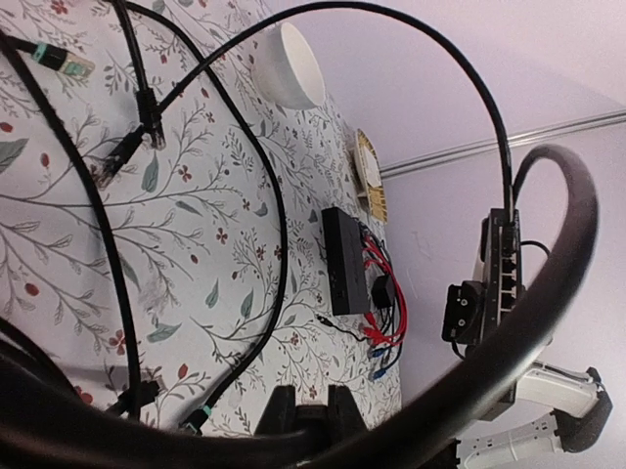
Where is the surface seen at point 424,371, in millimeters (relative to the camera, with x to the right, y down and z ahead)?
(297, 370, 782)

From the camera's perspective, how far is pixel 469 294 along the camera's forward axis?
0.973ft

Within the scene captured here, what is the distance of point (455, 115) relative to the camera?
78.3 centimetres

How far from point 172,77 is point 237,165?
10.9cm

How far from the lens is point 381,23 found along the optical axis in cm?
53.3

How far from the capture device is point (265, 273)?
33.1 cm

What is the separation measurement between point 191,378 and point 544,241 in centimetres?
89.3

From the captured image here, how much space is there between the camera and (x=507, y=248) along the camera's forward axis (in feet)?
0.705

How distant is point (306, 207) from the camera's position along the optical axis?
45.7cm

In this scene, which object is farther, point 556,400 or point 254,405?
point 556,400

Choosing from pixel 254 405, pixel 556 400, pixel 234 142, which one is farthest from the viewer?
pixel 556 400

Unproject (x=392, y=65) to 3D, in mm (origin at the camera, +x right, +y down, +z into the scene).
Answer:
(175, -347, 634)

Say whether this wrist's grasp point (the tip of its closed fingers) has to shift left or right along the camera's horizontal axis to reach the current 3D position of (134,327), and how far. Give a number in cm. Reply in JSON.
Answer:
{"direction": "left", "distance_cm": 10.5}

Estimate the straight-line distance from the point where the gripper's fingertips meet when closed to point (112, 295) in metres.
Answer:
0.142

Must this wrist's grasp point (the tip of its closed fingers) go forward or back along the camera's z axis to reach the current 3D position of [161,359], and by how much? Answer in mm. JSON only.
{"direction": "forward", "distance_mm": 99}

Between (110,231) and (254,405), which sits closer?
(110,231)

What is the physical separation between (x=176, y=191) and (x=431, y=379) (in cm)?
79.1

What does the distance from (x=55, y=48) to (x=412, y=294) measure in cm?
89.3

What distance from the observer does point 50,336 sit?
5.09 inches

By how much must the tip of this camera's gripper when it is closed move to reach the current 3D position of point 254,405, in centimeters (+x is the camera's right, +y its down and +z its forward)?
(-4.9, 10.3, 17.0)

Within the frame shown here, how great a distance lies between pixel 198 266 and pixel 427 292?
0.740m

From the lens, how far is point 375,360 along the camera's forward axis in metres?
0.590

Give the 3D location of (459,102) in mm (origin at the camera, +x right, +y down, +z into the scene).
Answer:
(370, -317, 730)

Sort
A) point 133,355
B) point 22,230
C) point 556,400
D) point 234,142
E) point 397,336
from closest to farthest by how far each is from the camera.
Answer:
1. point 22,230
2. point 133,355
3. point 234,142
4. point 556,400
5. point 397,336

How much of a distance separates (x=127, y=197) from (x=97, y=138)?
45mm

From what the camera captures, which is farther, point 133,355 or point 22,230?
point 133,355

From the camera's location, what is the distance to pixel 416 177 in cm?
97.2
